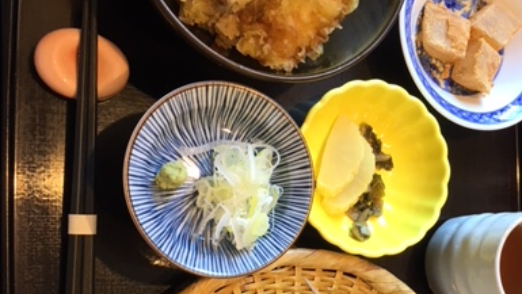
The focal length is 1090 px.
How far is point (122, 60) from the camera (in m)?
0.490
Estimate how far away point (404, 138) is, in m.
0.544
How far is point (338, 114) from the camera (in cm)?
53.1
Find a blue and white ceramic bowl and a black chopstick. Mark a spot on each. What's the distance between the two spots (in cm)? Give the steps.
Blue and white ceramic bowl: at (190, 140), depth ≈ 50.0 cm
Black chopstick: at (79, 262), depth ≈ 47.3 cm
Difference across the image ≈ 7.1 cm
Depth difference = 50.0 - 47.3 = 2.7 cm
Total distance = √(difference across the image² + depth difference²) = √(7.1² + 2.7²) = 7.6 cm
